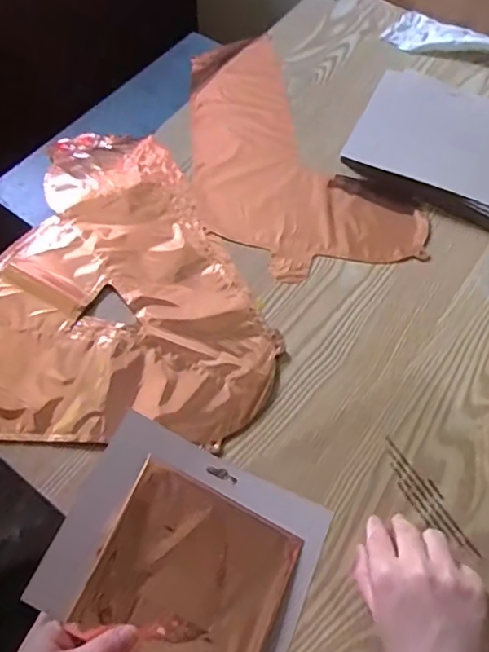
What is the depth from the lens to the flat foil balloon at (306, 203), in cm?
67.8
